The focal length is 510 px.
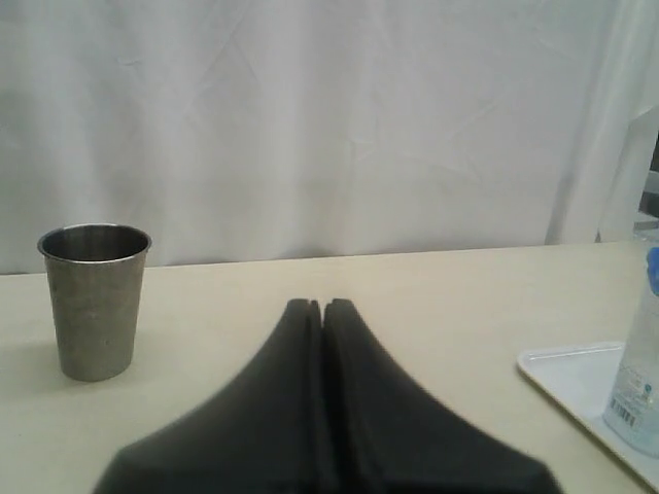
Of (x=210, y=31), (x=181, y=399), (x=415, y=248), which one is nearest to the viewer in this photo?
(x=181, y=399)

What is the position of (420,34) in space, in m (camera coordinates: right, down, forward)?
(0.134, -0.274, 0.735)

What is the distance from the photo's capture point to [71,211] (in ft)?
2.078

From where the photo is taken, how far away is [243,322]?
0.587 m

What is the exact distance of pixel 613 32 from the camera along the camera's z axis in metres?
0.877

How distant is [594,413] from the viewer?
495 millimetres

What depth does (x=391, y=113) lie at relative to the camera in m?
0.766

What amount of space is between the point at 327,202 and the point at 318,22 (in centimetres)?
25.9

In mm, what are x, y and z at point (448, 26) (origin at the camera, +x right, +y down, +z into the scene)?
(177, -290, 747)

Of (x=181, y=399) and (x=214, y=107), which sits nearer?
(x=181, y=399)

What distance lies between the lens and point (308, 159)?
74.2 centimetres

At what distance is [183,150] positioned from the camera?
26.14 inches

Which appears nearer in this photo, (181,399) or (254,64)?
(181,399)

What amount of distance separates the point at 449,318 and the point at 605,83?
0.561m

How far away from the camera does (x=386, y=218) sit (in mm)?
843

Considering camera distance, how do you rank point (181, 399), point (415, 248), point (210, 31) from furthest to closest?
point (415, 248) > point (210, 31) > point (181, 399)

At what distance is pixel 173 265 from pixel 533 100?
0.643 metres

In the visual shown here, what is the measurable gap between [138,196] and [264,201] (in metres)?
0.172

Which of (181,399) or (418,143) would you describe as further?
(418,143)

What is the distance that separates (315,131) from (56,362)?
43.3cm

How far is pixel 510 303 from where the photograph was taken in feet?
2.371

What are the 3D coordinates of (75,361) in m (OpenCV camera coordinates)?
(-0.221, 0.121, 0.449)

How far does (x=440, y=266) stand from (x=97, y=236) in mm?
533
